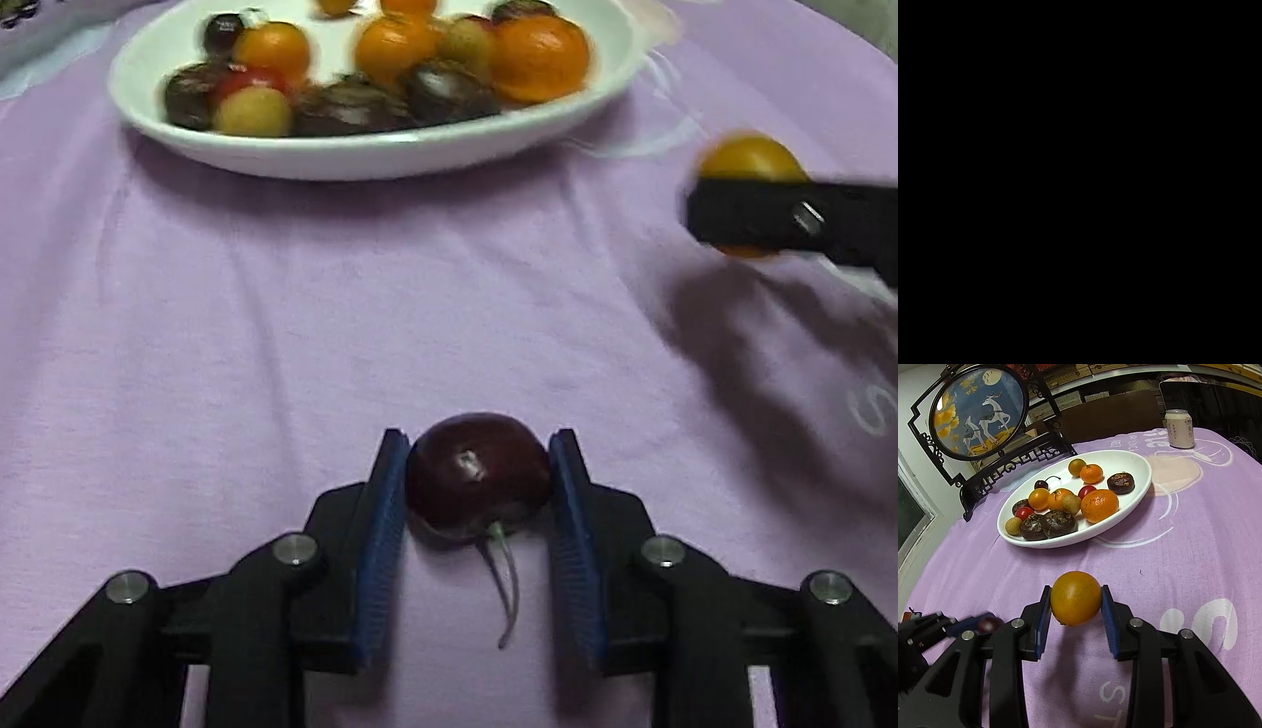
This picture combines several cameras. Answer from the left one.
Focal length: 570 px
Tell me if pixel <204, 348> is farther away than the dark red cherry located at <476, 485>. Yes.
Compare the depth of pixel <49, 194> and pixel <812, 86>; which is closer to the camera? pixel <49, 194>
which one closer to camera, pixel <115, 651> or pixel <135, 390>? pixel <115, 651>
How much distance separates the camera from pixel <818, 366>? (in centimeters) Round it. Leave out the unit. 15
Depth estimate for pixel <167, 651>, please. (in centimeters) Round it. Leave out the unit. 7
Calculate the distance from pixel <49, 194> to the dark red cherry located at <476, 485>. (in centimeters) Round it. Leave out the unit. 23
